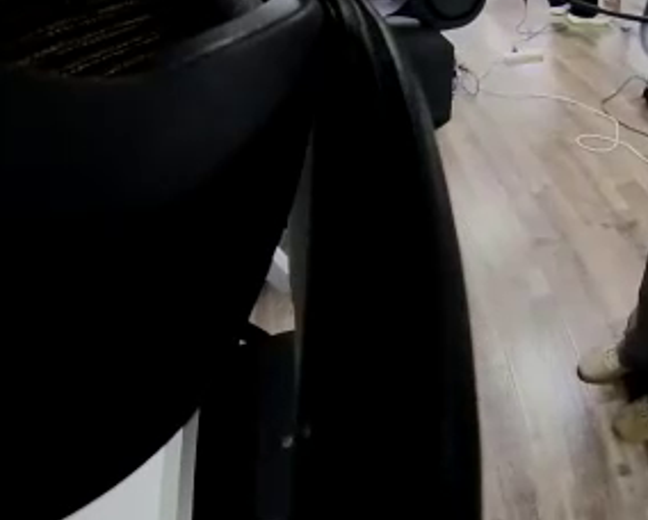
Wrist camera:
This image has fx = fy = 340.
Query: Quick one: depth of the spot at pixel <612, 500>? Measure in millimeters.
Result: 564 millimeters
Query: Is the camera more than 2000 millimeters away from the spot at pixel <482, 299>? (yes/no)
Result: No
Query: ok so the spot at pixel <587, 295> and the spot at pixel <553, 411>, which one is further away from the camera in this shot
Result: The spot at pixel <587, 295>
